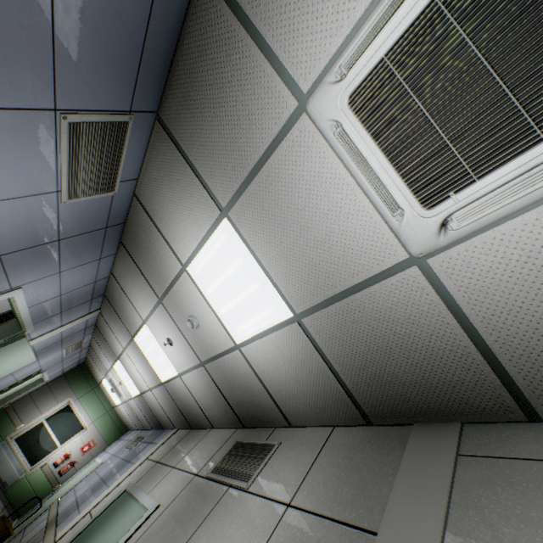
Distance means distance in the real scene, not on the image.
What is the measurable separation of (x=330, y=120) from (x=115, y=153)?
1909 millimetres

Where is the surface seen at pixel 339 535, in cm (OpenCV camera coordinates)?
(37, 142, 146)

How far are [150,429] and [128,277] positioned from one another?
5.59 metres

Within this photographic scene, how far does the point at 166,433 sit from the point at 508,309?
6.69 meters

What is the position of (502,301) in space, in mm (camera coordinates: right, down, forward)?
(1047, 136, 1229)

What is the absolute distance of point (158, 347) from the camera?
4.38m

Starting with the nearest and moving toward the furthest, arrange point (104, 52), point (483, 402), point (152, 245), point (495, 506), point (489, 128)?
point (489, 128)
point (495, 506)
point (483, 402)
point (104, 52)
point (152, 245)

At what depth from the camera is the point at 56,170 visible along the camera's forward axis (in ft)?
6.93

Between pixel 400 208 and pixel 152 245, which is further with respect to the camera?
pixel 152 245

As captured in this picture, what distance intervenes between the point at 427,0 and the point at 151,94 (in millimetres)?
1843

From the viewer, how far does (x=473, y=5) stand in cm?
91

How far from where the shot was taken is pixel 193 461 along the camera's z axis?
3.60 m

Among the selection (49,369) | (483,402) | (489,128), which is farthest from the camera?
(49,369)

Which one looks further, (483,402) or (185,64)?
(185,64)

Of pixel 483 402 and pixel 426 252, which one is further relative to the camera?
pixel 483 402

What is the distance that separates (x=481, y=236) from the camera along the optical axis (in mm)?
1185

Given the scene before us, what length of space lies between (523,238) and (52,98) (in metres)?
2.59

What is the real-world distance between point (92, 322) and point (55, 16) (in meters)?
6.33

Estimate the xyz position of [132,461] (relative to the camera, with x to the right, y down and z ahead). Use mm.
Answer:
(-2822, 3875, 5523)

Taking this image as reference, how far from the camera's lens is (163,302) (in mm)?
3564

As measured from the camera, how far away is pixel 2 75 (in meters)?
1.41

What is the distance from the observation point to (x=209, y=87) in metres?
1.78

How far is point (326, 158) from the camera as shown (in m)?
1.48
